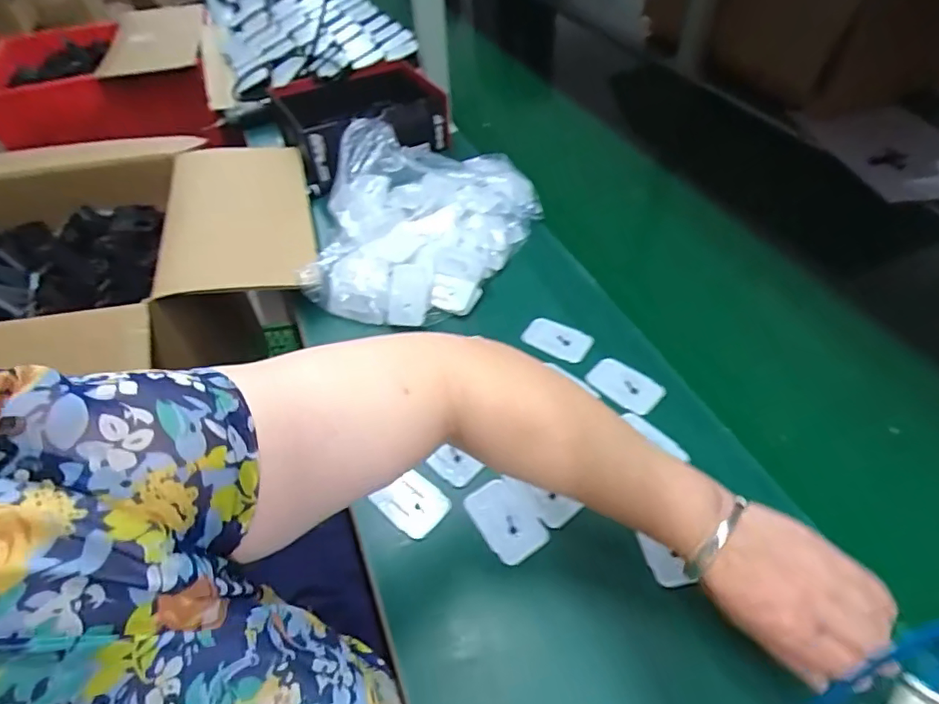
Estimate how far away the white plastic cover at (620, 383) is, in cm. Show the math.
Edges: (594, 365), (656, 405)
Real size ≈ 7.6 cm
Size in the image = sqrt((656 - 594)^2 + (405 - 365)^2) = 74 px
Focal length ≈ 520 px
Distance = focal length * real size / size in the image = 520 * 7.6 / 74 = 53.4 cm
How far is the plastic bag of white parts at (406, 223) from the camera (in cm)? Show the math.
Edges: (338, 157), (542, 217)
Real size ≈ 27.6 cm
Size in the image = sqrt((542 - 338)^2 + (217 - 157)^2) = 213 px
Distance = focal length * real size / size in the image = 520 * 27.6 / 213 = 67.4 cm
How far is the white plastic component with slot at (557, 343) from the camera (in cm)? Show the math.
Edges: (527, 326), (587, 353)
Real size ≈ 7.4 cm
Size in the image = sqrt((587 - 527)^2 + (353 - 326)^2) = 66 px
Distance = focal length * real size / size in the image = 520 * 7.4 / 66 = 58.3 cm
